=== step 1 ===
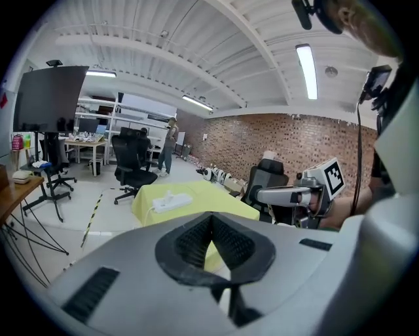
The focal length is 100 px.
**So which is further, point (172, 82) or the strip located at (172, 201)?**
point (172, 82)

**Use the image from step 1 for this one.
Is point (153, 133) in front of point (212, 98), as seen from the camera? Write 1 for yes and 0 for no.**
0

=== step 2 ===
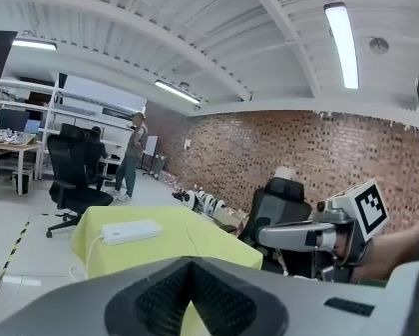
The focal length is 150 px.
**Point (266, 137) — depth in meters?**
2.87 m

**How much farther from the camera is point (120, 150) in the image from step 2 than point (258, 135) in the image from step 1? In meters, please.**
1.42 m

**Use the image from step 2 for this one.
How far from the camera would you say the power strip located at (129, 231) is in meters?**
0.45 m

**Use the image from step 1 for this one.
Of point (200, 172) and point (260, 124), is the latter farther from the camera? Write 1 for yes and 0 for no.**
0

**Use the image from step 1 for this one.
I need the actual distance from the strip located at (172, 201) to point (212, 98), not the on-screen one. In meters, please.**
3.86 m

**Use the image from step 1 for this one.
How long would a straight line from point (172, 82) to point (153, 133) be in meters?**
2.41 m

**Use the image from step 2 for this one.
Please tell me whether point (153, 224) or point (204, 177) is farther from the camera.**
point (204, 177)

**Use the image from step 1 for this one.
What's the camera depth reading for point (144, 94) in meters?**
2.60 m

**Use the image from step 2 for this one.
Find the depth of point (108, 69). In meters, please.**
2.75 m

